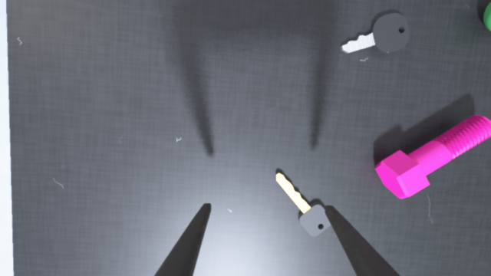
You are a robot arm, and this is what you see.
[request] Distance and direction, both horizontal and vertical, from the gripper's aim to the key at (308, 212)?
A) 29 mm right; 19 mm down B) 29 mm left; 19 mm down
[reply] A
[request] How far forward must the end effector still travel before its fingertips draw level with the key at (308, 212)?
A) 58 mm B) 114 mm C) 29 mm
[reply] C
[request] Please state the horizontal and vertical adjustment that aligns the gripper's axis with the bolt.
A) 99 mm right; 22 mm up B) 99 mm right; 22 mm down C) 99 mm left; 22 mm up D) 99 mm left; 22 mm down
[reply] A
[request] Am I, at my fingertips, closer than 70 mm to point (219, 198)?
A) Yes B) No
[reply] A
[request] How far left/right must the TCP travel to sit in line with the key at (383, 35)?
A) 72 mm left B) 72 mm right
[reply] B
